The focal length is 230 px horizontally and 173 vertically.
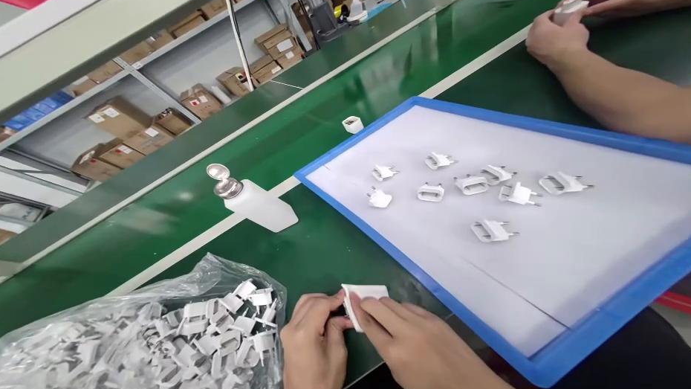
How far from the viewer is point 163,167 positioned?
1095 mm

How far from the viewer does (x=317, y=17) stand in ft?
3.511

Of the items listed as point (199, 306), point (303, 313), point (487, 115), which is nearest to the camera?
point (303, 313)

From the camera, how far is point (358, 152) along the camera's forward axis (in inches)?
19.16

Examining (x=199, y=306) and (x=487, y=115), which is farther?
(x=487, y=115)

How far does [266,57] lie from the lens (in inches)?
102.60

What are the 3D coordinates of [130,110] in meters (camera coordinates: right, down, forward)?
(-2.467, -1.264, 2.142)

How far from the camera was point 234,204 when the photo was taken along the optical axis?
1.093 ft

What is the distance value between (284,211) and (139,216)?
2.003 feet

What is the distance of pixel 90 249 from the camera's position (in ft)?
2.005

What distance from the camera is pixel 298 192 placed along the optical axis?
49.0 centimetres

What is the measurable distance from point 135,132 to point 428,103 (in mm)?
3336

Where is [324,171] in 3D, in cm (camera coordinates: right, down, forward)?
(-4.7, -6.3, 48.1)

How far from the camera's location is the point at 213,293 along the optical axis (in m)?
0.392

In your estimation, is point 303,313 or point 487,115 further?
point 487,115

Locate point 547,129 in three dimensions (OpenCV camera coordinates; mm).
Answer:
(304, -135, 406)

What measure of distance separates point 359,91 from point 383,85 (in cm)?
15.9

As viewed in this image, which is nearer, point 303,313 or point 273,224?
point 303,313

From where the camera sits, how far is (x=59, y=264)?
0.583 m

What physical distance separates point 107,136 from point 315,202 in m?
3.652

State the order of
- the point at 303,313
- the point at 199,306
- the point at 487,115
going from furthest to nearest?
the point at 487,115 → the point at 199,306 → the point at 303,313

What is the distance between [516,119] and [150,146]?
3412 mm

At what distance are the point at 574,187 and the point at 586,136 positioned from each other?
13.5 centimetres
